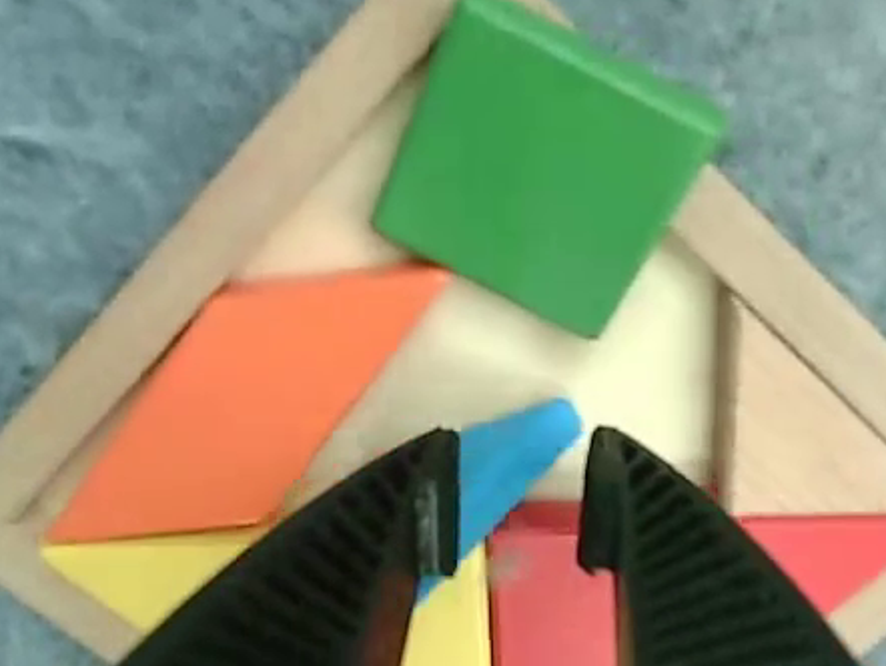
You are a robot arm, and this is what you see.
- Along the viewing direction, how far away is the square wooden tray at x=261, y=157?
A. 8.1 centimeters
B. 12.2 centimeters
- B. 12.2 centimeters
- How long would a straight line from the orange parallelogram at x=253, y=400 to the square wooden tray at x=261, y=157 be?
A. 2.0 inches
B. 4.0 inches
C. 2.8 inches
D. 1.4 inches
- D. 1.4 inches
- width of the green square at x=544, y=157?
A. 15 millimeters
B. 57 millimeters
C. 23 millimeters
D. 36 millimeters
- D. 36 millimeters
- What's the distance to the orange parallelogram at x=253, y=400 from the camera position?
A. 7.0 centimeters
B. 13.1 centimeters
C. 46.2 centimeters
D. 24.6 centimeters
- B. 13.1 centimeters
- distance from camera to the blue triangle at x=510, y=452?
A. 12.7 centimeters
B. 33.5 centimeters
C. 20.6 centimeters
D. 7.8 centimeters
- A. 12.7 centimeters
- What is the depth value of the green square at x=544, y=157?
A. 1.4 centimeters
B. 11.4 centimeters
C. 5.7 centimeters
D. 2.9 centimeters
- B. 11.4 centimeters
